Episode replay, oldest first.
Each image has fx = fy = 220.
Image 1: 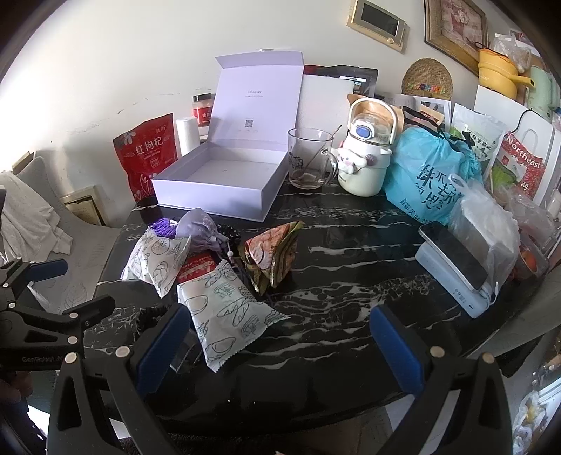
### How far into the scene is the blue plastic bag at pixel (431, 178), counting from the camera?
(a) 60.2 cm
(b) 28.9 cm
b

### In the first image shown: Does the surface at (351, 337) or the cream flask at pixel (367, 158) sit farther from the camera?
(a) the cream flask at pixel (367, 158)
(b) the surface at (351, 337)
a

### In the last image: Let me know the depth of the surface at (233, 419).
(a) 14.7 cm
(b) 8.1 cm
a

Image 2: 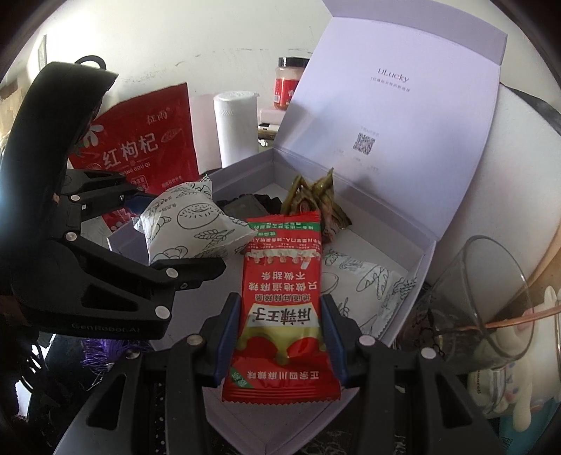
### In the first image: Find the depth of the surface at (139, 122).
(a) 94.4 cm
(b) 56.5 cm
b

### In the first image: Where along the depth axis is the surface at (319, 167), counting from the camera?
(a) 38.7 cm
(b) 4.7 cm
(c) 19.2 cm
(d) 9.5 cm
a

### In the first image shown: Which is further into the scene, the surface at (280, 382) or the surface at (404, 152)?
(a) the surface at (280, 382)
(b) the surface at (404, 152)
b

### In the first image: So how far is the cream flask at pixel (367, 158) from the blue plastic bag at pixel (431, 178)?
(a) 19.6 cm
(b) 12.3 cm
b

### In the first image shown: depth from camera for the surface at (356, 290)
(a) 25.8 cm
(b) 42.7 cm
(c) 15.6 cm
a

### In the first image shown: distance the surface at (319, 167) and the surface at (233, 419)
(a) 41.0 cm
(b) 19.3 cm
a

